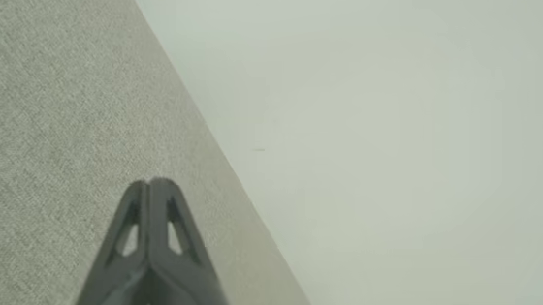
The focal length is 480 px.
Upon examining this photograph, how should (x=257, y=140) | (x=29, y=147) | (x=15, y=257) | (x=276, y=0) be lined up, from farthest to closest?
(x=257, y=140), (x=276, y=0), (x=29, y=147), (x=15, y=257)

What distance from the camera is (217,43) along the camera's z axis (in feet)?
2.038

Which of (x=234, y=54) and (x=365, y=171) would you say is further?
(x=365, y=171)

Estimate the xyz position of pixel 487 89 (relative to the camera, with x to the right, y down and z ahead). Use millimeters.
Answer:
(268, -79, 692)

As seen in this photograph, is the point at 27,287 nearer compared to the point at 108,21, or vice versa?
the point at 27,287

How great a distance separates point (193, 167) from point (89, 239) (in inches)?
7.53

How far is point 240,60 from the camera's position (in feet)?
2.082

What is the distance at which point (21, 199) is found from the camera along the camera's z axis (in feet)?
0.623

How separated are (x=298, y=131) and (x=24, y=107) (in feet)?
1.646

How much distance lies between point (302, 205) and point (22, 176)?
1.920ft

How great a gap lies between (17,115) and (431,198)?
666 mm

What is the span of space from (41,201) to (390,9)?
526mm

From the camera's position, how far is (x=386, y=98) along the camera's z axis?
2.241ft

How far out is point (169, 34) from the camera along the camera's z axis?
605 mm

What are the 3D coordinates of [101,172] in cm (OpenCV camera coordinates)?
(-9.7, 1.1, 26.1)

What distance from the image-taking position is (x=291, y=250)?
793mm

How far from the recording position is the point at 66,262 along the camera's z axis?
7.96 inches

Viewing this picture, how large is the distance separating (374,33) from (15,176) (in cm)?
52.8

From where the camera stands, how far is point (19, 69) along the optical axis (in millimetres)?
226

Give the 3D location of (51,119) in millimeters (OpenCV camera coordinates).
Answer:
(-116, -19, 235)

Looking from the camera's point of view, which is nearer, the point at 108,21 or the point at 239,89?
the point at 108,21

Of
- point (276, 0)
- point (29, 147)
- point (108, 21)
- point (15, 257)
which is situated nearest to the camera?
point (15, 257)

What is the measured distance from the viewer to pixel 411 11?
630 mm
